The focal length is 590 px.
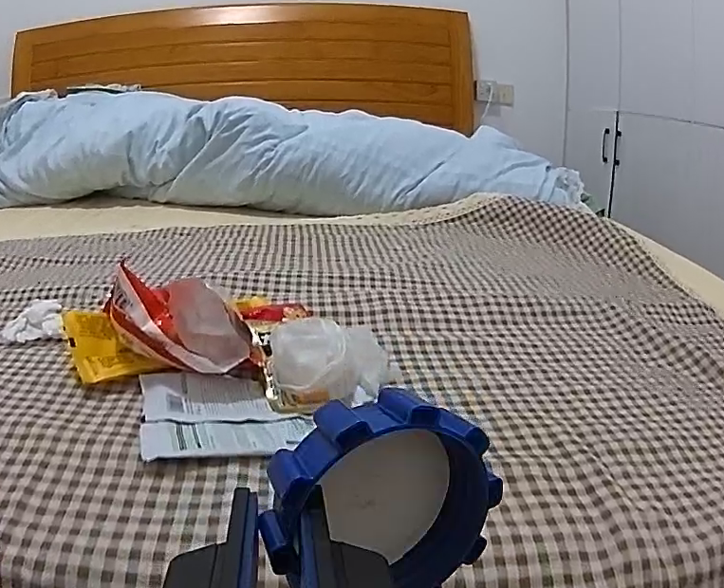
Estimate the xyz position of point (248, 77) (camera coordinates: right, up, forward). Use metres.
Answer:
(-0.396, 0.806, 2.028)

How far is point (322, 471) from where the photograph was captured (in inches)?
4.16

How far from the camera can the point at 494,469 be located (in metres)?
0.351

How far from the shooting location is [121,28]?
1915 millimetres

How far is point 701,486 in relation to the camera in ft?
1.103

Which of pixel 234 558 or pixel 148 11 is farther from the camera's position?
pixel 148 11

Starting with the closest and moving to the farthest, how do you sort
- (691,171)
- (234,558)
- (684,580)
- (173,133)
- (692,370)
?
(234,558) < (684,580) < (692,370) < (173,133) < (691,171)

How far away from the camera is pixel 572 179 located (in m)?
1.225

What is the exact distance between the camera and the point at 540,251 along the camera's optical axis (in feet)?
2.930

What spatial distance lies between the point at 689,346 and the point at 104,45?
2.138m

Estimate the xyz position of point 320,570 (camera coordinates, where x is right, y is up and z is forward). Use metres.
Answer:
(-0.006, -0.044, 0.087)

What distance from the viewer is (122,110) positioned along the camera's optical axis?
1288 mm

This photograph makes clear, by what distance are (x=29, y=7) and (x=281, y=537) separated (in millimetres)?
2478

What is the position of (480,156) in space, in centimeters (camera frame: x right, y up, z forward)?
(23.8, 27.4, 112.3)

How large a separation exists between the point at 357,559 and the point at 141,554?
21.5 cm

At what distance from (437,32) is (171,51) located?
3.266 feet

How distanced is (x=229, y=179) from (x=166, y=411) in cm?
80.3

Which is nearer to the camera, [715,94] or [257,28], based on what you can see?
[715,94]

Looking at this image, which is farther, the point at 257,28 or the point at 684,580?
the point at 257,28

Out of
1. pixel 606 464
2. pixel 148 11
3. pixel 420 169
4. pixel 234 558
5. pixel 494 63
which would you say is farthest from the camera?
pixel 494 63

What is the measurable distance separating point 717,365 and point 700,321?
0.152 metres

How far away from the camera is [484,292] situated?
2.316 ft

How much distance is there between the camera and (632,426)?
16.17 inches
